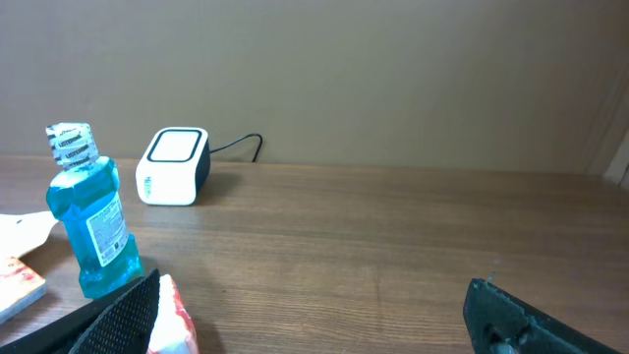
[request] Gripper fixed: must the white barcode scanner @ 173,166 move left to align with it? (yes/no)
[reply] No
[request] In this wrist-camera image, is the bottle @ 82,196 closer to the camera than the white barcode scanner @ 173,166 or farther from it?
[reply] closer
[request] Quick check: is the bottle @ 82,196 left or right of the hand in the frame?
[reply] left
